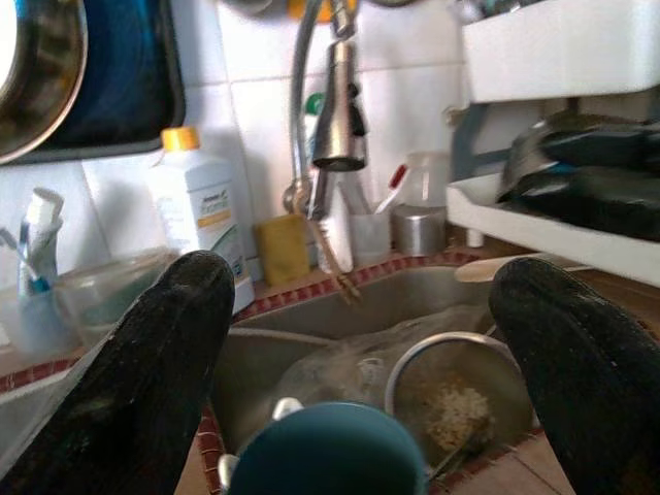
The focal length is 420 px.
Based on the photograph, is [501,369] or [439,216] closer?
[501,369]

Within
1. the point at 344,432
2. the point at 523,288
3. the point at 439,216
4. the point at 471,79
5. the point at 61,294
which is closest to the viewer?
the point at 523,288

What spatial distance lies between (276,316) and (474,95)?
38.5 centimetres

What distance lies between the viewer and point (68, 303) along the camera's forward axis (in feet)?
1.352

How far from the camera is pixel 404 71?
62.9 centimetres

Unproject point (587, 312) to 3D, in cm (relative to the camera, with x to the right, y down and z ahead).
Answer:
(4.5, 1.2, 7.4)

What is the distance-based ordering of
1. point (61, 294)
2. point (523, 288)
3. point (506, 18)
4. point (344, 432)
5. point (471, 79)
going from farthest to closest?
point (471, 79), point (506, 18), point (61, 294), point (344, 432), point (523, 288)

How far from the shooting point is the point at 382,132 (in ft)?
2.087

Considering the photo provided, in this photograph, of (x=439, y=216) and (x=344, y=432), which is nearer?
(x=344, y=432)

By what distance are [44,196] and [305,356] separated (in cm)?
33.8

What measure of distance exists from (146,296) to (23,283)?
1.470 ft

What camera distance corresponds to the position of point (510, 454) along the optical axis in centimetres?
27.3

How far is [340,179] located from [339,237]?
0.078 metres

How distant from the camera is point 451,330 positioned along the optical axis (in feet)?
1.774

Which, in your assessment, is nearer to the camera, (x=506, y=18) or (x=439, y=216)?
(x=506, y=18)

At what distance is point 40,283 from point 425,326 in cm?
45.1

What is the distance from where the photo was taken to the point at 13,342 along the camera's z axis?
44.5 centimetres

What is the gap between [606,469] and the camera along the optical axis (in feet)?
0.212

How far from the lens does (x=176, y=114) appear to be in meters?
0.478

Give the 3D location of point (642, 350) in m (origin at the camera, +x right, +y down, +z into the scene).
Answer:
(0.048, 0.017, 0.064)

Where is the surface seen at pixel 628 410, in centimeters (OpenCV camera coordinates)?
(4.3, 2.5, 6.1)

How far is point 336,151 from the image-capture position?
35.6 centimetres

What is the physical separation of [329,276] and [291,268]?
0.179 ft
